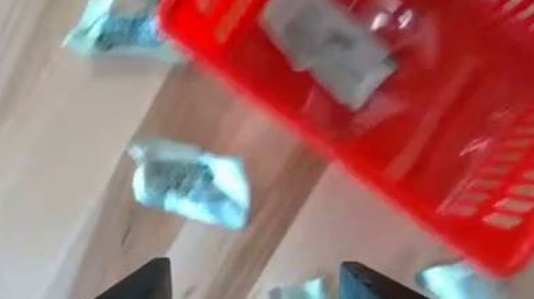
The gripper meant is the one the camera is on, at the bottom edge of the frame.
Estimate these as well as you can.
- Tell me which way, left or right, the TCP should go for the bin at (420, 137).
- right
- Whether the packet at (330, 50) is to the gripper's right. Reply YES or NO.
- YES
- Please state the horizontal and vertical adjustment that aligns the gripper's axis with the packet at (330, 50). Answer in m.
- right by 0.040 m, up by 0.055 m
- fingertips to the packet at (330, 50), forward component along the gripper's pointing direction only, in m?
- 0.118 m
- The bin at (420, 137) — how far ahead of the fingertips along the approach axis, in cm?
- 10.0 cm
